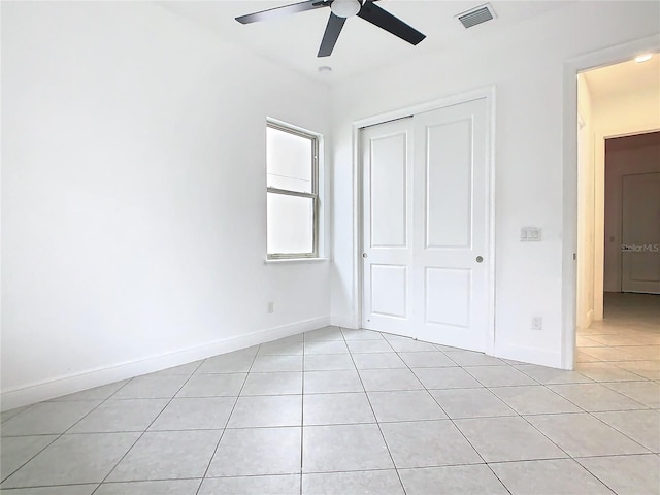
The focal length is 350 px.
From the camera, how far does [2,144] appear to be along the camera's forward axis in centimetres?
202

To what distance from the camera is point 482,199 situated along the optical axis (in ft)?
10.3

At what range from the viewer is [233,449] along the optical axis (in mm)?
1660

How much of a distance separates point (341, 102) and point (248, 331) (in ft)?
9.06

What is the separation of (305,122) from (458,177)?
5.81 ft

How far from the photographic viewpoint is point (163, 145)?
273 cm

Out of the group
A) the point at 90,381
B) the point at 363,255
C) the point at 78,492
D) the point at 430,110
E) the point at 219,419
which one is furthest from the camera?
the point at 363,255

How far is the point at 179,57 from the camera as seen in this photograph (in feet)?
9.27

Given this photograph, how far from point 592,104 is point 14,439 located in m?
6.21

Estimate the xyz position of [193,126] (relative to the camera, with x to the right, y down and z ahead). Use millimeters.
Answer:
(-1138, -1009, 2912)

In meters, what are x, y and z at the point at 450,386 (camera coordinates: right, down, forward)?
(0.83, 0.95, 2.40)

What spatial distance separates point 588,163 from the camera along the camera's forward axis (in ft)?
14.1

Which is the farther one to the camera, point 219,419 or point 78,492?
point 219,419

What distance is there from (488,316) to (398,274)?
1.00 metres

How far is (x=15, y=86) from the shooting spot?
6.79ft

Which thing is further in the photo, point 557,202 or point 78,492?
point 557,202

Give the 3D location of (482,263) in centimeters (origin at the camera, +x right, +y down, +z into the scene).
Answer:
(137, 14, 314)

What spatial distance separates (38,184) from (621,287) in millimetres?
9209

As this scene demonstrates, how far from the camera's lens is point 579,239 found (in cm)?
406

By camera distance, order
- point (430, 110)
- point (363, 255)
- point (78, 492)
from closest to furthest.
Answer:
point (78, 492)
point (430, 110)
point (363, 255)

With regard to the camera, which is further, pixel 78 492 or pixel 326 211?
pixel 326 211

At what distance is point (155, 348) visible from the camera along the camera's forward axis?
8.88 ft

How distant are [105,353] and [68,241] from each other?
2.64ft
